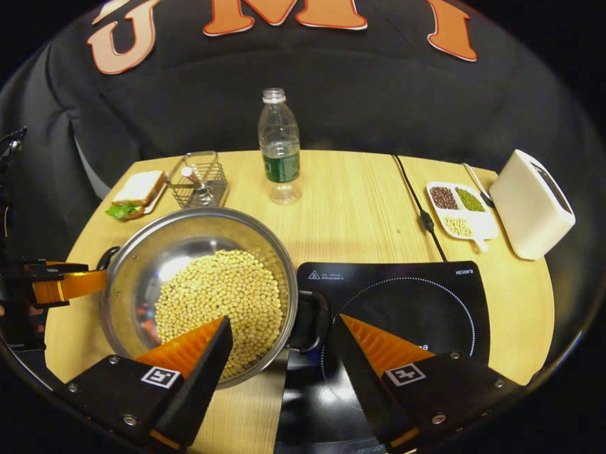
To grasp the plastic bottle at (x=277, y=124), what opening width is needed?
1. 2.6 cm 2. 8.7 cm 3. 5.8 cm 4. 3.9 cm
3
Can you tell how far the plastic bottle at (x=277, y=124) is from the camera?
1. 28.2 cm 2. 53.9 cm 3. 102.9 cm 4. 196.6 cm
1
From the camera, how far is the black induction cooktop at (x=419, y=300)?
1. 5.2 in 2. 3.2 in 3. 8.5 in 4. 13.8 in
3
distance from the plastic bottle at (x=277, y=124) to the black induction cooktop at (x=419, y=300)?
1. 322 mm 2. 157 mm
1
